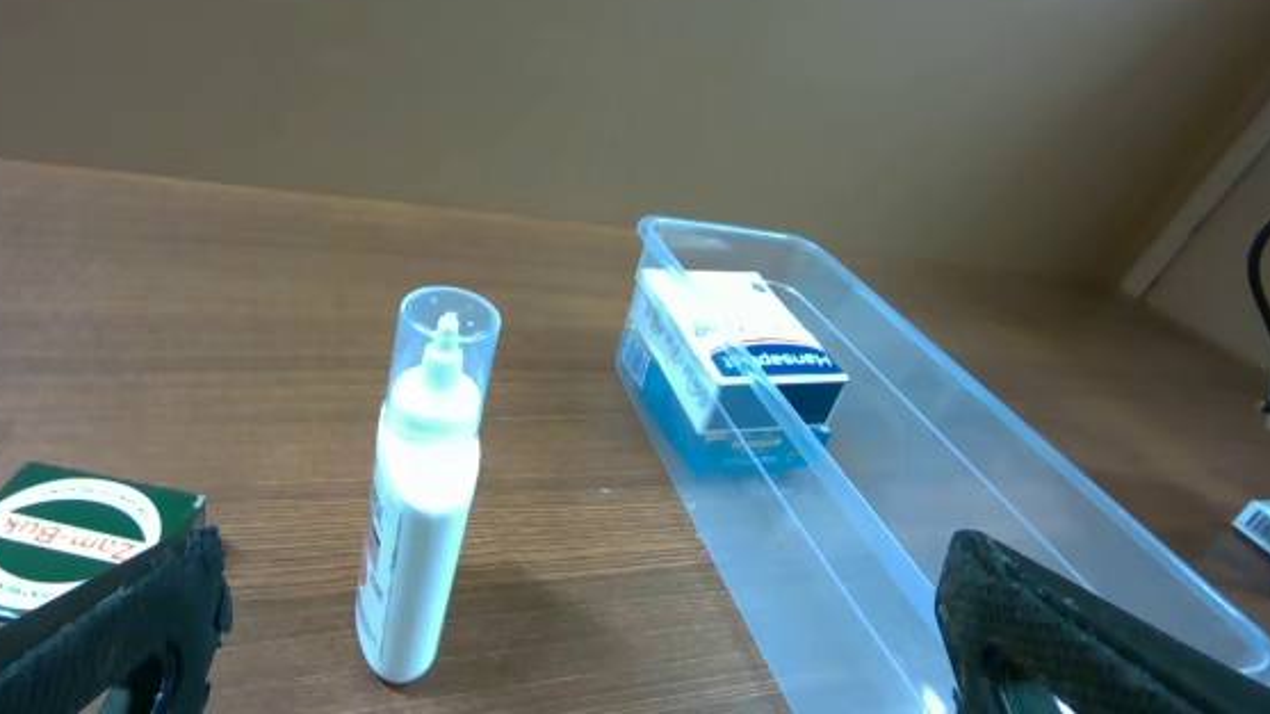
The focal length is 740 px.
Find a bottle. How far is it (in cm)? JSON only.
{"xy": [427, 455], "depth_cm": 21.4}
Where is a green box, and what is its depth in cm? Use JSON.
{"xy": [67, 521], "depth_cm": 25.3}
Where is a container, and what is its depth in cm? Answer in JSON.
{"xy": [826, 532], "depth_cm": 27.2}
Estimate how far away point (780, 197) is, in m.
0.723
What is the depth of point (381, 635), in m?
0.248
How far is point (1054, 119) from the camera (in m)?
0.770
